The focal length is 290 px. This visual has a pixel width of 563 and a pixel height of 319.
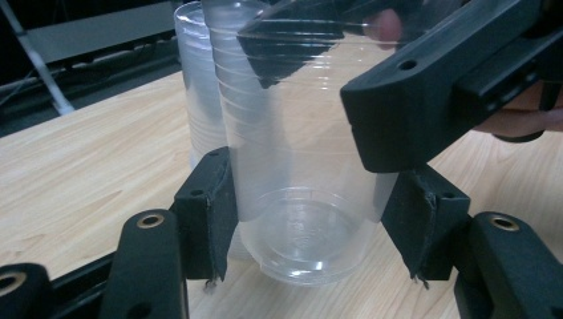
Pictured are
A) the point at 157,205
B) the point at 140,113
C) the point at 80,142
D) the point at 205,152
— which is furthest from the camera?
the point at 140,113

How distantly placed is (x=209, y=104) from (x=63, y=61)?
2110mm

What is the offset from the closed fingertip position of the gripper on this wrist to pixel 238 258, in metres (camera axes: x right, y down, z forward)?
(-0.046, 0.075, 0.127)

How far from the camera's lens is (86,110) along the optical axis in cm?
40.9

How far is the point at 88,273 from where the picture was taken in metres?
0.063

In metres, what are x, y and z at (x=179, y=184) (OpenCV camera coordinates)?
(-0.108, 0.026, 0.307)

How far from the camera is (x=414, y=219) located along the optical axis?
83mm

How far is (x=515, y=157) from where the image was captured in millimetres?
343

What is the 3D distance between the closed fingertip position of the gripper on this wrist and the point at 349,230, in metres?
0.028

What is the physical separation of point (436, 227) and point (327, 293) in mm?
170

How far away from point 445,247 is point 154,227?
7.6cm

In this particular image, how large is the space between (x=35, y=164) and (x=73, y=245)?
0.471 feet

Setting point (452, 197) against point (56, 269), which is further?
point (56, 269)

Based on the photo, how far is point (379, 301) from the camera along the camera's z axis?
219mm

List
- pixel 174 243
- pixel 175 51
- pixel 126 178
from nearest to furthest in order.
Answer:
1. pixel 174 243
2. pixel 126 178
3. pixel 175 51

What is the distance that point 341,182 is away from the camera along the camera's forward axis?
0.086 metres

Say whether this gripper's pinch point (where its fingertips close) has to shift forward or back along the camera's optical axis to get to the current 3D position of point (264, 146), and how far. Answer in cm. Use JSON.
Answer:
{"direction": "back", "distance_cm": 3.1}

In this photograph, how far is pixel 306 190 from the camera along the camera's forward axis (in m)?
0.088

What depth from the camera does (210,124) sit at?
0.526 feet

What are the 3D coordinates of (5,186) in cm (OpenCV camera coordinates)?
(-29.1, 2.8, 30.3)

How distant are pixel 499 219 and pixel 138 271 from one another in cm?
8.3

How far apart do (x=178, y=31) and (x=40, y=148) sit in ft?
1.066

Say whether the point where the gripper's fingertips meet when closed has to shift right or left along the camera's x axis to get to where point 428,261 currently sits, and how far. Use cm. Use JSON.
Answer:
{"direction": "right", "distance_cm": 3.1}

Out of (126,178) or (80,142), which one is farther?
(80,142)

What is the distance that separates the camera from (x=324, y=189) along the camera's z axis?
0.286ft

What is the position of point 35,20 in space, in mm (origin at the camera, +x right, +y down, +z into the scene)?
(-1271, -719, 1479)
